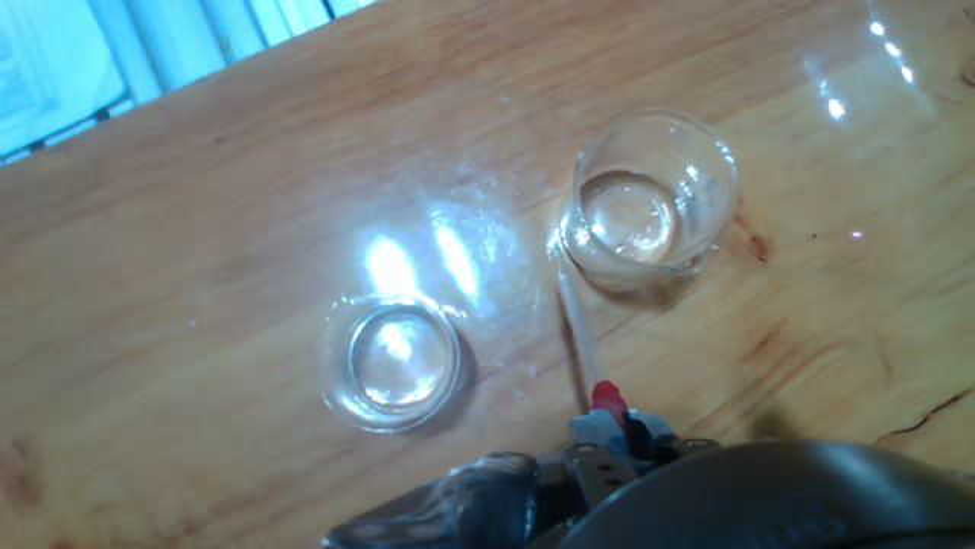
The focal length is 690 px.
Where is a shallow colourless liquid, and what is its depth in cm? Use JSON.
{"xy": [628, 203], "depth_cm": 43.2}
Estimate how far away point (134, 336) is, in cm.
42.5
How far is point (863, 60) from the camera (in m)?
0.443
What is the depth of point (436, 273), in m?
0.430
